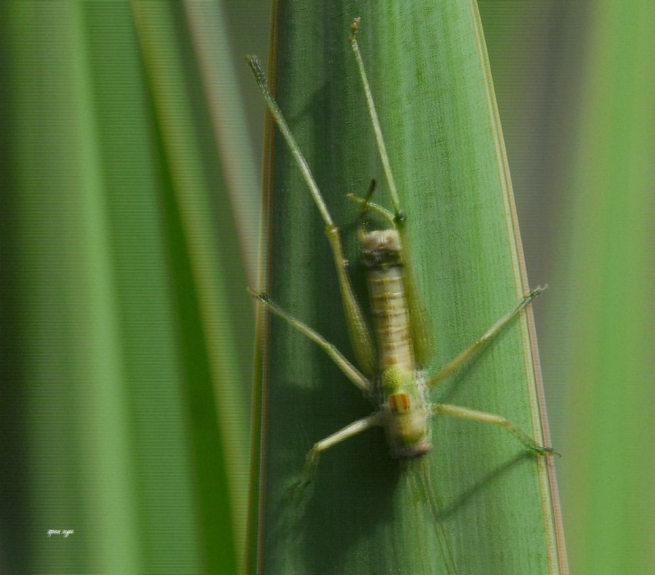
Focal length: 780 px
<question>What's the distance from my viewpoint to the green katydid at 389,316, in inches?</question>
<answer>Roughly 2 in.</answer>
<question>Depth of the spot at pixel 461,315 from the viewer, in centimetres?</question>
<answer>Roughly 4 cm.</answer>
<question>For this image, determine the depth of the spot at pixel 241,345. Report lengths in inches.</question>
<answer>Roughly 2 in.</answer>
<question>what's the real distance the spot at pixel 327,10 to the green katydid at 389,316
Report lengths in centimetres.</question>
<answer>Roughly 2 cm.</answer>
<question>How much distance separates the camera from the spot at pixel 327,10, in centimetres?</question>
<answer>Roughly 4 cm.</answer>
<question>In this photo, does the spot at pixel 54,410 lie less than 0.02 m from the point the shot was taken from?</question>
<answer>No.</answer>
